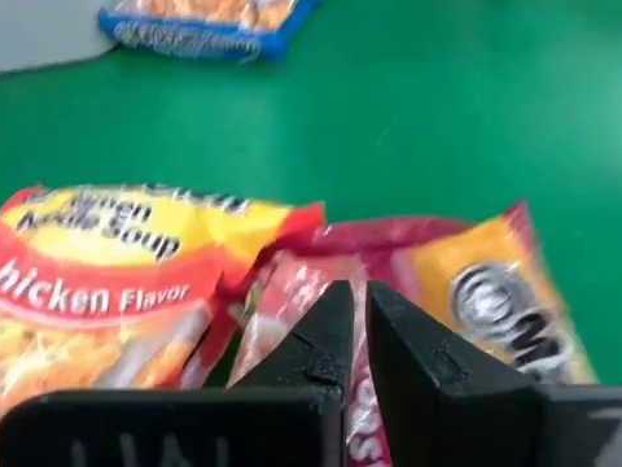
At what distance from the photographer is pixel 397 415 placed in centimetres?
7.6

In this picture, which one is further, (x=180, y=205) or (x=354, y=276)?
(x=180, y=205)

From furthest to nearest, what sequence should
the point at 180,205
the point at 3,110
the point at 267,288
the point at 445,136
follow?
the point at 3,110, the point at 445,136, the point at 180,205, the point at 267,288

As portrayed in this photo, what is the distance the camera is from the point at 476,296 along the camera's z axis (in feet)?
0.40

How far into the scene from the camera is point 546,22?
0.27 metres

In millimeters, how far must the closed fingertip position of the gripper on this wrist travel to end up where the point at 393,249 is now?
33

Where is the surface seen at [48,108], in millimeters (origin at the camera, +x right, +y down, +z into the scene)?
(-170, -81, 279)

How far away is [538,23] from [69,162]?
0.30m

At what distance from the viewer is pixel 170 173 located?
22.2cm

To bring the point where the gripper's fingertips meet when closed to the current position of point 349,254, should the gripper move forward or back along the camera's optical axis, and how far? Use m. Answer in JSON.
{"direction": "forward", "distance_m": 0.029}

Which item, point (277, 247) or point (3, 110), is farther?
point (3, 110)

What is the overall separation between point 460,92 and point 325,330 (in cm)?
20.3

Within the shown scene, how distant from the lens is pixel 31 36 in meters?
0.29

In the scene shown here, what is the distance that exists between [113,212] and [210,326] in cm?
6.1

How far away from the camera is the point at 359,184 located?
0.20m

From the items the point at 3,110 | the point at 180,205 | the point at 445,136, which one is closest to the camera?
the point at 180,205

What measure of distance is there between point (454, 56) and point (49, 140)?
25.0 cm

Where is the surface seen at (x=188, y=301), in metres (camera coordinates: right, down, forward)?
(-0.035, 0.020, 0.124)

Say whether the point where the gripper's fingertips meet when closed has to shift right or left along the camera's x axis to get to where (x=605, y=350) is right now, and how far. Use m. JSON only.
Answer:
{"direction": "right", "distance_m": 0.083}

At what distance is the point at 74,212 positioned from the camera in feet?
0.50

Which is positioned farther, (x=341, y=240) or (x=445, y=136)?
(x=445, y=136)

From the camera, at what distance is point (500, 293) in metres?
0.12

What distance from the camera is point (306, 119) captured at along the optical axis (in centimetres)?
23.6

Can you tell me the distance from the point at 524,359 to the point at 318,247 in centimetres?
6.8

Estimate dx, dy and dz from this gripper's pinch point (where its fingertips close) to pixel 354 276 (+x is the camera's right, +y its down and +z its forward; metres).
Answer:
(-0.001, -0.005, 0.020)

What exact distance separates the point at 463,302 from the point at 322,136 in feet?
0.43

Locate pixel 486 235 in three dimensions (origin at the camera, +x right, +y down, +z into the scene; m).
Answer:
(0.055, 0.001, 0.131)
